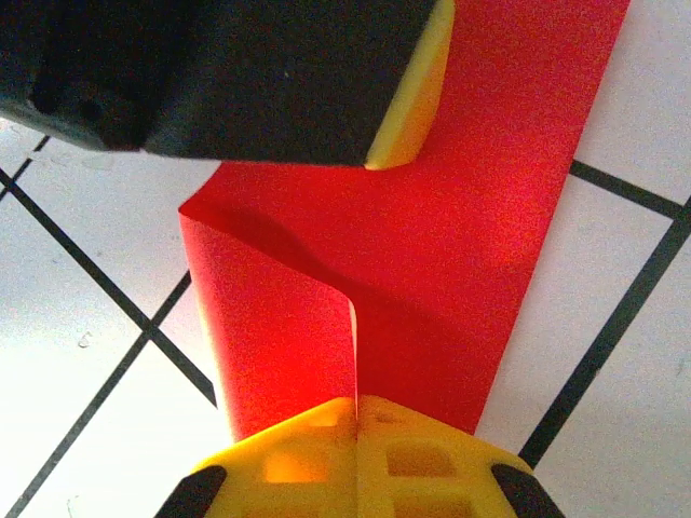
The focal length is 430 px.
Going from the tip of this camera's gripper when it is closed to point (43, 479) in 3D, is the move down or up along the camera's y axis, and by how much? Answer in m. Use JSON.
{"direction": "down", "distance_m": 0.029}

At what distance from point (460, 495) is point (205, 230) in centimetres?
9.8

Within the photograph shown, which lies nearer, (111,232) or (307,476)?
(307,476)

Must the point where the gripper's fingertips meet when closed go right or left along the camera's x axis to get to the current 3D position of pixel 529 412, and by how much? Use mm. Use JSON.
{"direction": "right", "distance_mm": 38}

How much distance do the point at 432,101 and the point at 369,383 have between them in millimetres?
66

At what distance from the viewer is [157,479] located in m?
0.113

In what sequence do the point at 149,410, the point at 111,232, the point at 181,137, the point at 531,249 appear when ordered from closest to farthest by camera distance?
the point at 181,137 → the point at 531,249 → the point at 149,410 → the point at 111,232

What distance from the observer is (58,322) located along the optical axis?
0.140m

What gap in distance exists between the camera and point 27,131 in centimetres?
17.5

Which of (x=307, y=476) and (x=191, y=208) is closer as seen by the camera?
(x=307, y=476)

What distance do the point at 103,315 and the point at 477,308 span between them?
114 mm

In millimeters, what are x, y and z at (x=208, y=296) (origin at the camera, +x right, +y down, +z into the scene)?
(-39, 9, 120)

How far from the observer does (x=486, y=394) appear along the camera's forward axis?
0.306ft

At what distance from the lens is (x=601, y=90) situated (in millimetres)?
106

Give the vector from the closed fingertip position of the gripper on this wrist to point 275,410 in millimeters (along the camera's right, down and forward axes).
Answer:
(-19, 2, 12)

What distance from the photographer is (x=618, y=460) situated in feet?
0.275

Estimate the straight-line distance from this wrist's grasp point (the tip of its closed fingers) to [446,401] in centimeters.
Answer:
2.1

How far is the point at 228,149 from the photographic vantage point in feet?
0.211

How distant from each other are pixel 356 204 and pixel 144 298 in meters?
0.073

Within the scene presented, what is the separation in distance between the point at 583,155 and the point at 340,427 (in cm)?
8.5

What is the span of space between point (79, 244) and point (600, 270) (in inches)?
6.26

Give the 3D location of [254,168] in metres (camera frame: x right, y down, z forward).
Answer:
(-0.028, -0.029, 0.130)

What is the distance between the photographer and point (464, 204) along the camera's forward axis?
0.104 metres

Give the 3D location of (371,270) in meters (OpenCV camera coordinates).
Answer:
(0.007, 0.002, 0.107)

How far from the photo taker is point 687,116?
9.8cm

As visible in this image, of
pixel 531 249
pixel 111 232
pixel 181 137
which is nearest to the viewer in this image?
pixel 181 137
